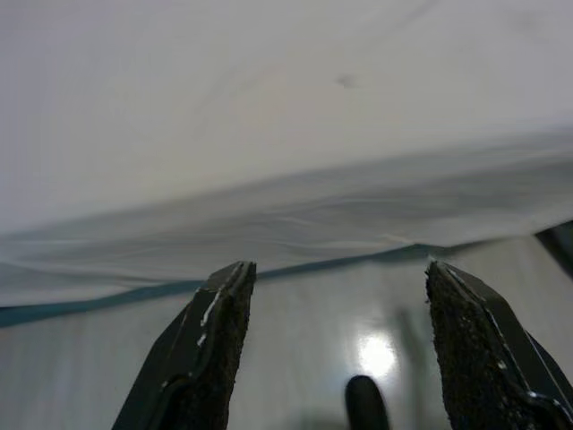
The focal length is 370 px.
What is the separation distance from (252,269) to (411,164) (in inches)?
10.42

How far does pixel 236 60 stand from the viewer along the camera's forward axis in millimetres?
366

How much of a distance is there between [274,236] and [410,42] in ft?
0.794

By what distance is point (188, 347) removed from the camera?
73 millimetres

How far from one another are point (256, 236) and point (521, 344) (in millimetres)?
343

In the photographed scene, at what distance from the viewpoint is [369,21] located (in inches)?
14.52

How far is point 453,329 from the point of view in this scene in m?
0.091

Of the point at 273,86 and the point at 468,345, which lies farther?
the point at 273,86

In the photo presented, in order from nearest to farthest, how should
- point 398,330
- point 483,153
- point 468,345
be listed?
point 468,345 < point 483,153 < point 398,330

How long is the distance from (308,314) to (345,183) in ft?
1.380

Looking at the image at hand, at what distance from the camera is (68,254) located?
1.197 ft

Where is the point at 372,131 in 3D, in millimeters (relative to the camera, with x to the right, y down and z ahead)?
(76, -76, 332)

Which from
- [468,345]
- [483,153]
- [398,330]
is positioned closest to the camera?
[468,345]

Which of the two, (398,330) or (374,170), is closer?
(374,170)

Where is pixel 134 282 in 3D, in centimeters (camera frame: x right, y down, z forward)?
(-19.0, 8.3, 44.7)

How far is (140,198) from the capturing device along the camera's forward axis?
332 mm

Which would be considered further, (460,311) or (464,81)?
(464,81)

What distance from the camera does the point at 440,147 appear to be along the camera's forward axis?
12.95 inches

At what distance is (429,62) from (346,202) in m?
0.156

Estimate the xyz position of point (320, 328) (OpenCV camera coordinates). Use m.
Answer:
(0.058, 0.214, 0.688)

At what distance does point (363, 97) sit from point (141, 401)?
32.8 cm

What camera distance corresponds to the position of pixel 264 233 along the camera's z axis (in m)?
0.400

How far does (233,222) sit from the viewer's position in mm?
372
